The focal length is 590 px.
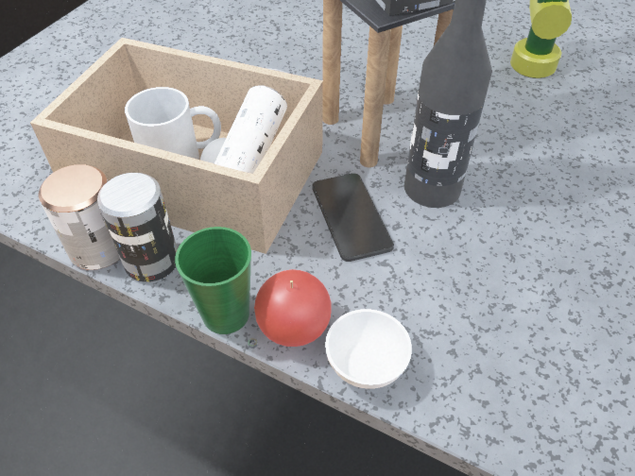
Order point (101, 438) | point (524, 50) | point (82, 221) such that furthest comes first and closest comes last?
1. point (101, 438)
2. point (524, 50)
3. point (82, 221)

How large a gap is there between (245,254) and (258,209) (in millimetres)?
74

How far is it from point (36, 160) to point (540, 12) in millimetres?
764

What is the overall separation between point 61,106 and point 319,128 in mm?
329

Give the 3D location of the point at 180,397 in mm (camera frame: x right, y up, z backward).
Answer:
(-340, -395, -1469)

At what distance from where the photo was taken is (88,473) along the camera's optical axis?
134.7cm

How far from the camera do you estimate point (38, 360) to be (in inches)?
60.41

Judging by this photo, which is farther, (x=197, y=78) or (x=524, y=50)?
(x=524, y=50)

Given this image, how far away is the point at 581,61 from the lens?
99.3cm

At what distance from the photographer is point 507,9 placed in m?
1.103

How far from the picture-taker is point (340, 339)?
0.633 metres

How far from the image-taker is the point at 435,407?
0.599 m

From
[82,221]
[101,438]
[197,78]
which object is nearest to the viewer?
[82,221]

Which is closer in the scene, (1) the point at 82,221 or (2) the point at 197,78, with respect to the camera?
(1) the point at 82,221

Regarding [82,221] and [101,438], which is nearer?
[82,221]

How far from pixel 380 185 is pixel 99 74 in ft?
1.321

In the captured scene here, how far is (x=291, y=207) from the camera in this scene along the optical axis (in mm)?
777

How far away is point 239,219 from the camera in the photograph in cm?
69.5

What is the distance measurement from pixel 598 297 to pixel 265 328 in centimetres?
38.5

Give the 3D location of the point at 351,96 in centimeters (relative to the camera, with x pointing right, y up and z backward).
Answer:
(5.2, 22.2, -93.3)

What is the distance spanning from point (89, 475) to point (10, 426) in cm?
24.7

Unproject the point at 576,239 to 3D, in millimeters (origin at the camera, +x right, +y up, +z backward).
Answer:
(321, -2, -743)

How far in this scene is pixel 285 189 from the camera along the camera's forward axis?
0.733m
